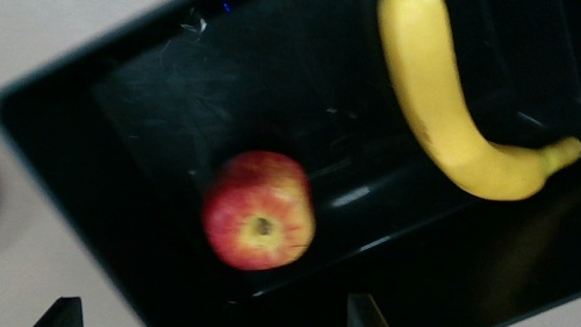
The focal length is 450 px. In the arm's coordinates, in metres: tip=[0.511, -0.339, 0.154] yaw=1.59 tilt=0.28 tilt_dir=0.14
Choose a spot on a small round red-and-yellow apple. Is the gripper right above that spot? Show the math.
Small round red-and-yellow apple: pixel (258, 210)
Going straight down, the gripper lands at: (223, 141)
Offset right in the image ≈ 0.021 m
Offset up in the image ≈ -0.018 m
Image right, in the arm's axes = (cos(yaw), sin(yaw)) = (cos(1.59), sin(1.59)) = (-0.019, 1.000)
Image up, in the arm's axes = (-sin(yaw), cos(yaw)) = (-1.000, -0.019)
Move = offset right × image right + offset up × image up = 0.021 × (-0.019, 1.000) + (-0.018) × (-1.000, -0.019) = (0.018, 0.021) m
New position = tip + move = (0.511, -0.339) + (0.018, 0.021) = (0.529, -0.318) m
Length of the move = √(0.018² + 0.021²) = 0.028 m
Lined up (within 0.02 m)? 0.028 ≥ 0.02, so no
